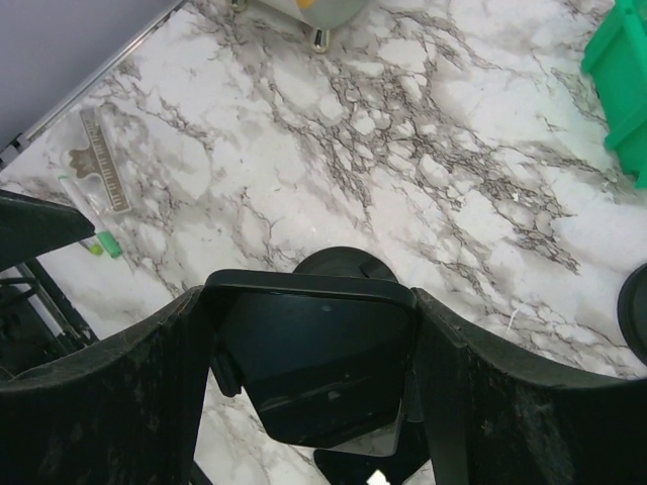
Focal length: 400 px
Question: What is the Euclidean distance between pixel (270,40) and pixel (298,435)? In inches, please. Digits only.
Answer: 17.5

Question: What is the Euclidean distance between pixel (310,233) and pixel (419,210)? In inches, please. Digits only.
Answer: 4.4

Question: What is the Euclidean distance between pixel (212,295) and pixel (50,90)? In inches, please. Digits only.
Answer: 21.5

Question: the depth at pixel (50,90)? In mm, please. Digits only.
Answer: 510

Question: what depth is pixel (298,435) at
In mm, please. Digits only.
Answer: 179

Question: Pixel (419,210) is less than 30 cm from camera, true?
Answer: no

